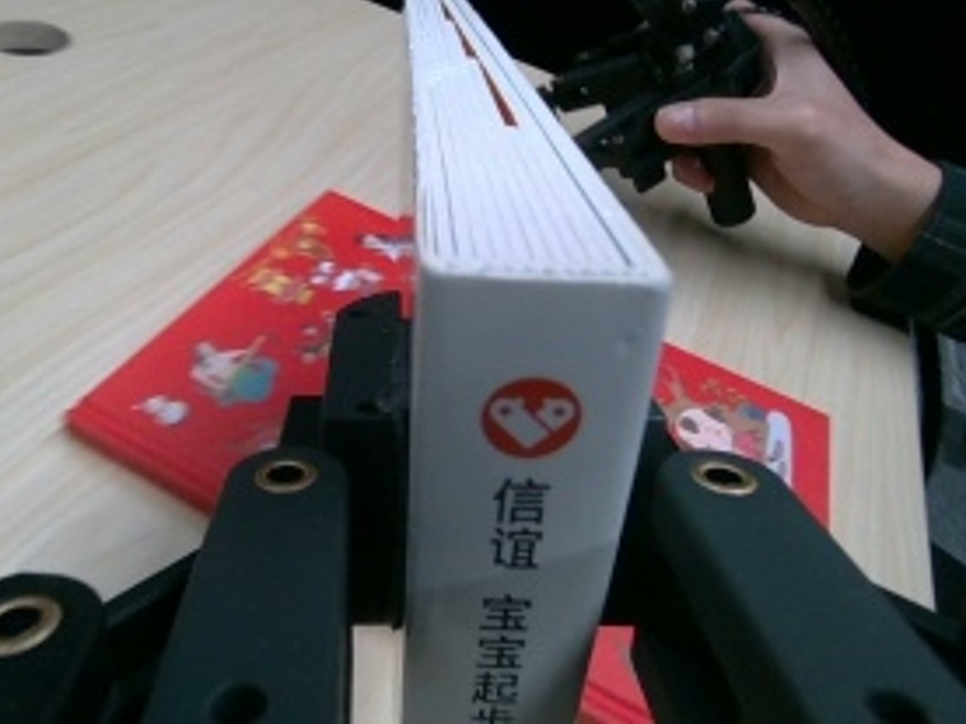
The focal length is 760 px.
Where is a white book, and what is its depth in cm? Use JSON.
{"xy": [544, 278], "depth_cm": 5.7}
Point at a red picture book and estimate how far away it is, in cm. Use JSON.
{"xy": [187, 407], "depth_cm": 25.4}
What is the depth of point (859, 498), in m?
0.299
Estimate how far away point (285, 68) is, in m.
0.485
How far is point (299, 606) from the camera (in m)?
0.057
